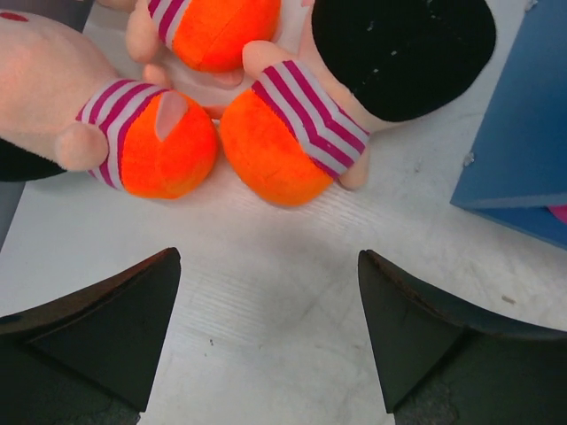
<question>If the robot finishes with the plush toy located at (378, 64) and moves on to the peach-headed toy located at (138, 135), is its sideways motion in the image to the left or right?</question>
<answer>Left</answer>
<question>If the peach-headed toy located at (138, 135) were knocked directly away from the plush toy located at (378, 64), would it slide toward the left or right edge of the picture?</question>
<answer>Left</answer>
